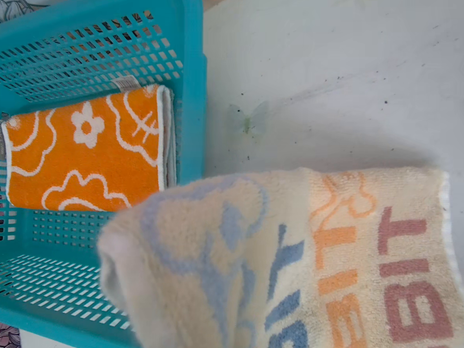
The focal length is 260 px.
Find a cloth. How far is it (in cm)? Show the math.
Location: (90, 154)
Edge pixels: (79, 103), (104, 210)
Size in the image = √((104 − 79)² + (210 − 103)²) = 110 px
Physical size ≈ 12.2 cm
Distance = focal length × physical size ÷ size in the image = 260 × 12.2 ÷ 110 = 28.8 cm
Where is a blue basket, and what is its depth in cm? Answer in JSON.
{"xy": [7, 262], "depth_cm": 33.8}
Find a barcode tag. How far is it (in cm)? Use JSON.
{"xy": [127, 82], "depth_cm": 29.3}
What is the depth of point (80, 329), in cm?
20.7
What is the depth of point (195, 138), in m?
0.173
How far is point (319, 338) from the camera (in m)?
0.160
